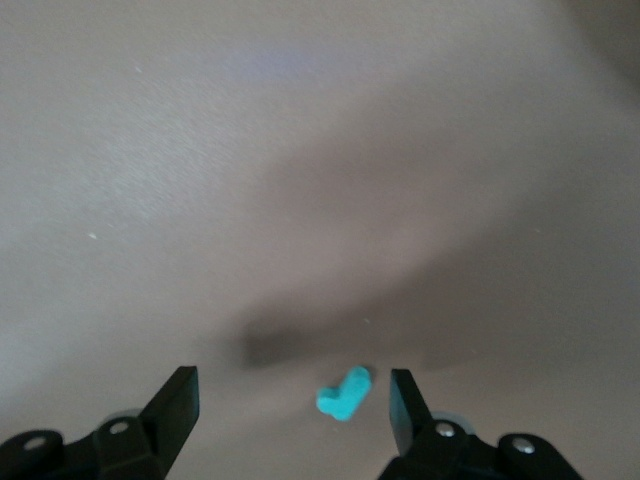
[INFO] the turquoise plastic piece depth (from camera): 17.0 centimetres.
